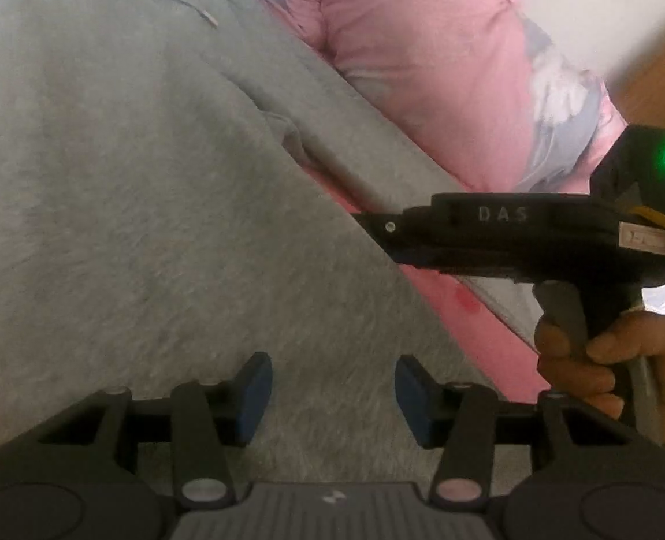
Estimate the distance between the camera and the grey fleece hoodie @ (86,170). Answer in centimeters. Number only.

14.0

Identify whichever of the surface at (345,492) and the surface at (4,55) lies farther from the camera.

surface at (4,55)

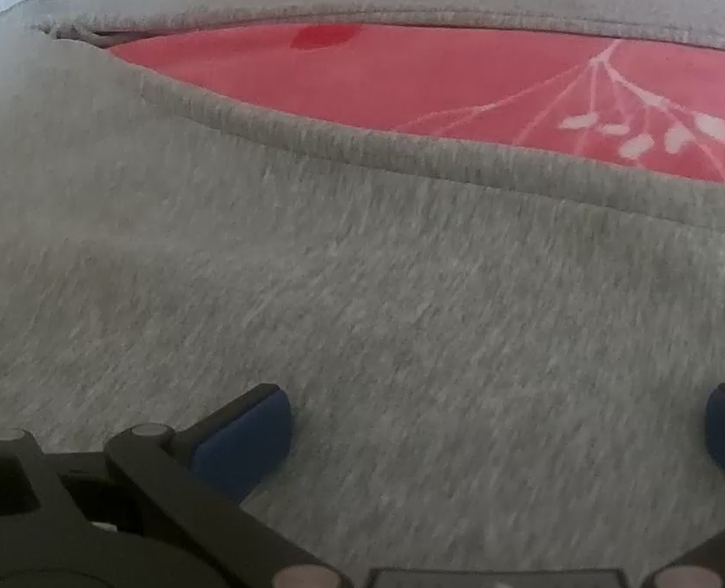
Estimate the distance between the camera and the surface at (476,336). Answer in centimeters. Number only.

15.6

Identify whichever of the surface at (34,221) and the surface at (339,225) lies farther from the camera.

surface at (34,221)

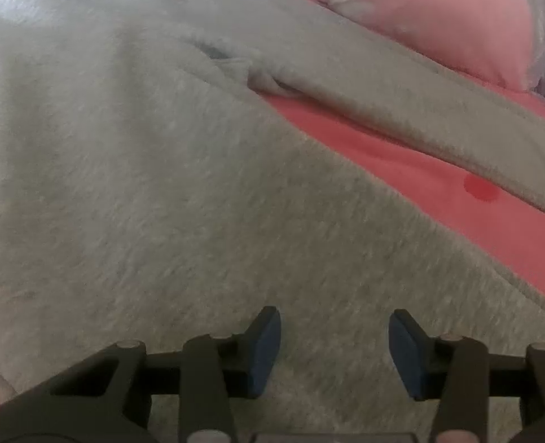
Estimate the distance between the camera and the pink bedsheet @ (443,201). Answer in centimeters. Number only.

26.1

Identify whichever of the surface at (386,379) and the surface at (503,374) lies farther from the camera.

surface at (386,379)

